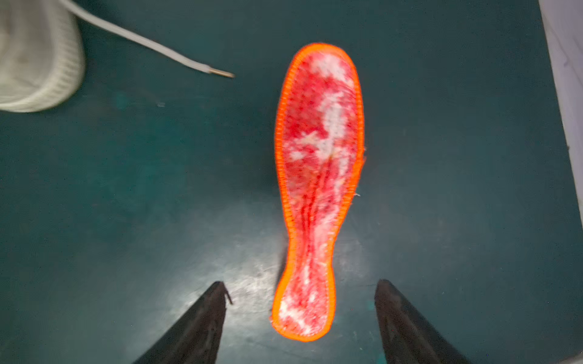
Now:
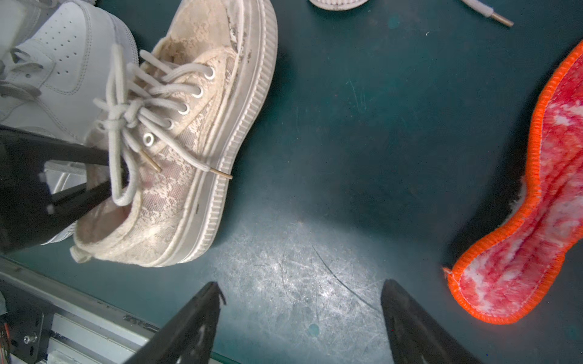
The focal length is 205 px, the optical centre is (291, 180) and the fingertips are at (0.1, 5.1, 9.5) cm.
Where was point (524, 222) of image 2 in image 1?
[301, 254]
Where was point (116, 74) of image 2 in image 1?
out of view
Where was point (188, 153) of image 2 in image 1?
out of view
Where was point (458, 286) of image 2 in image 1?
[282, 327]
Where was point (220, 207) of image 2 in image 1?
out of view
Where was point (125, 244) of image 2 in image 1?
out of view
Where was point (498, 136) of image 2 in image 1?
[263, 182]
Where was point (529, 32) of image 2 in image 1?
[248, 78]
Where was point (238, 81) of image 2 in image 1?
out of view
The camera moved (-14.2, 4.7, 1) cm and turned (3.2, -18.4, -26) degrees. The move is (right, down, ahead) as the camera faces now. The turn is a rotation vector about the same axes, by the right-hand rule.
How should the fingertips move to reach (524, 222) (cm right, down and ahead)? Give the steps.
Match in image 1: (301, 254)
Lens distortion: small
Without the rotation = (301, 254) rotated by (-3.2, 18.4, 26) degrees = (329, 282)
Parallax in x = 329 − 524 = -195 px
Pixels from centre = 329 − 291 = 38 px
Depth = (focal length × move right − pixels from centre × move ahead) / parallax = (205 × (-14.2) − 38 × 1) / (-195) = (-2911 − 38) / (-195) = -2949 / (-195) = 15.1 cm
Right of the camera ≈ 17.3 cm
Down from the camera ≈ 2.9 cm
From the fingertips = (right, down, depth) − fingertips = (17.3, 2.9, 15.1) − (0.1, 5.1, 9.5) = (17.2, -2.2, 5.6) cm
Between the fingers? no
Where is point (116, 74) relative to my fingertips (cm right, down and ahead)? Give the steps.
Match in image 1: out of view, so can't triangulate
Depth by eye ≈ 15.0 cm
Right of the camera ≈ -13.0 cm
Down from the camera ≈ -7.3 cm
From the fingertips = (right, down, depth) − fingertips = (-13.0, -7.3, 15.0) − (0.1, 5.1, 9.5) = (-13.1, -12.4, 5.5) cm
Between the fingers? no
